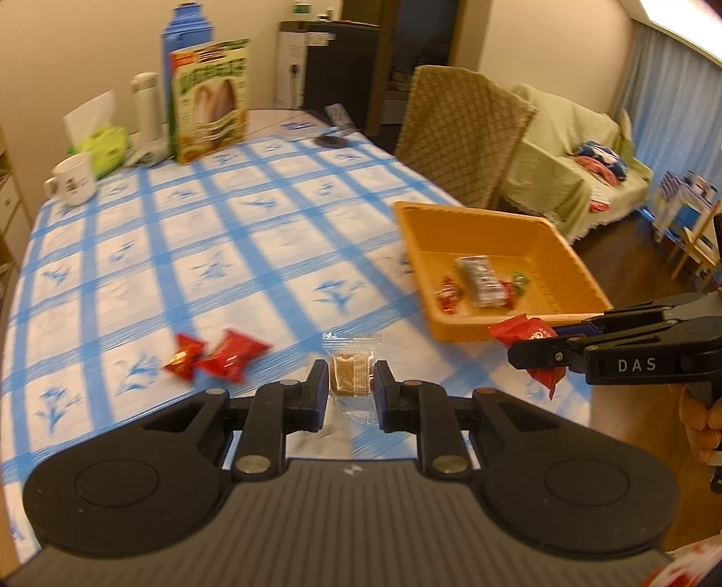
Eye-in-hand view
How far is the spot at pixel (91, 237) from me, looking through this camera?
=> 16.7in
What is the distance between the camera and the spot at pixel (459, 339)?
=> 14.1in
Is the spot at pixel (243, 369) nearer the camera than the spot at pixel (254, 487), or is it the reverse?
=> The spot at pixel (254, 487)
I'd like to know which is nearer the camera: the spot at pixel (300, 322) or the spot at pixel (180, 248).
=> The spot at pixel (300, 322)
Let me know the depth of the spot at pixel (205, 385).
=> 11.5in
